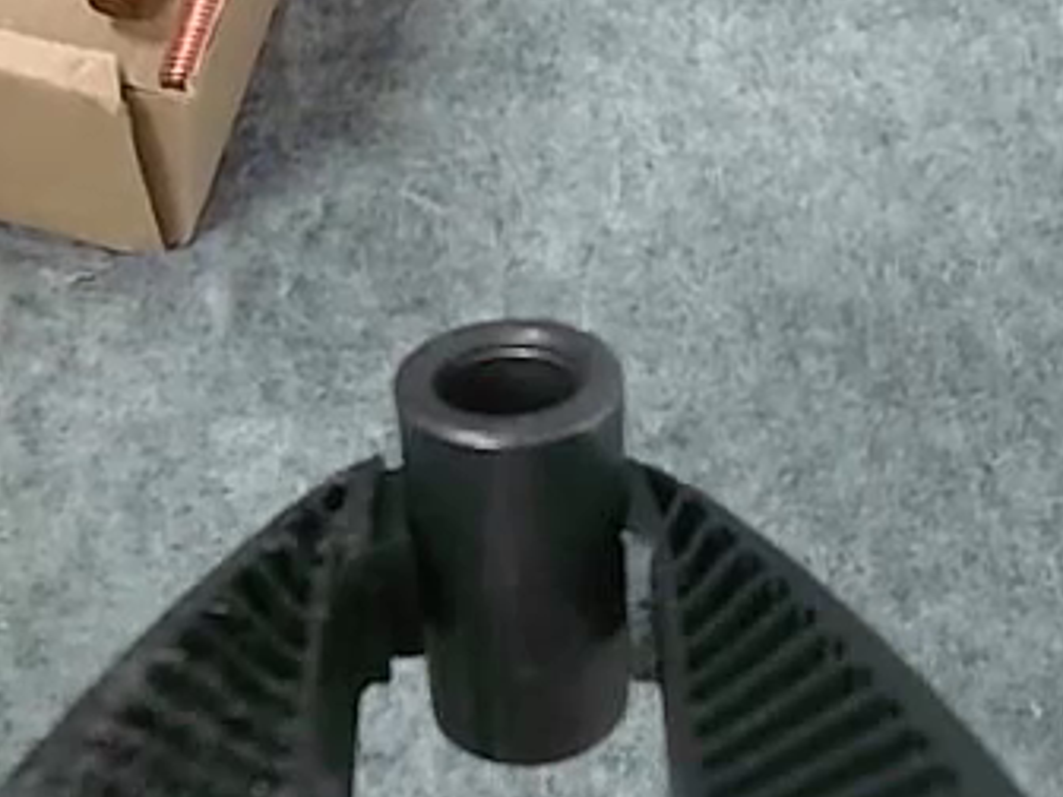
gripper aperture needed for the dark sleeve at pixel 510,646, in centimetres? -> Probably around 1.8 cm.
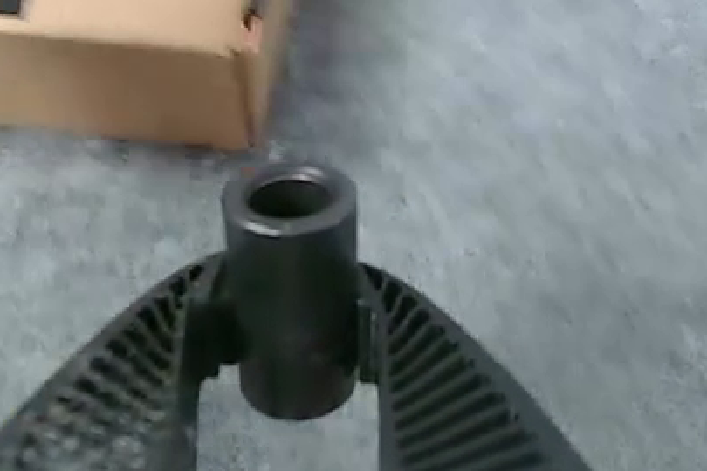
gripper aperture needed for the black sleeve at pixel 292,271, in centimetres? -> Probably around 2.1 cm.
